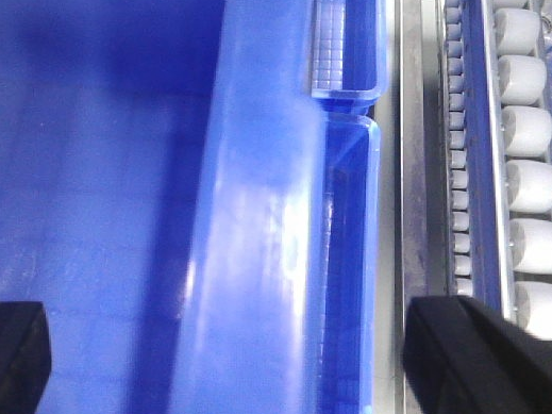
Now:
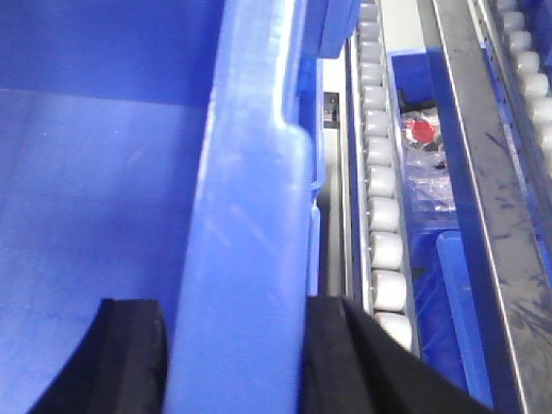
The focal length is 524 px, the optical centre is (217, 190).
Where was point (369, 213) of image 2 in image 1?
[513, 242]
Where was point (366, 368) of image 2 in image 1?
on the gripper
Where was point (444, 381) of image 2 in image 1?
on the gripper
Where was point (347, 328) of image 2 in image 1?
on the gripper
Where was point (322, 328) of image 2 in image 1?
on the gripper
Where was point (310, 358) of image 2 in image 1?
on the gripper
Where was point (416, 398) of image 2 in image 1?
on the gripper
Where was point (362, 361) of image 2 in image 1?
on the gripper
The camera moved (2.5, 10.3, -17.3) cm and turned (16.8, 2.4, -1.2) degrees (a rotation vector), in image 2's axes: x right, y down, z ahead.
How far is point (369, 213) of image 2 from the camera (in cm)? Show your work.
Match in image 1: (513, 242)
Lens distortion: small
With the camera's turn undone = (513, 242) rotated by (-16.8, -2.4, 1.2) degrees = (503, 410)
Shift in y = 410 - 213 = 197 px
Pixels from centre = 410 - 190 = 220 px
Depth = (focal length × move down - pixels from centre × move ahead) / shift = (524 × 10.3 - 220 × (-17.3)) / 197 = (5397.2 - (-3806)) / 197 = 9203.2 / 197 = 46.7 cm
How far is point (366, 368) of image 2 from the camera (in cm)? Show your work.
Match in image 1: it moves with the camera, so can't triangulate
Depth by eye ≈ 9.1 cm
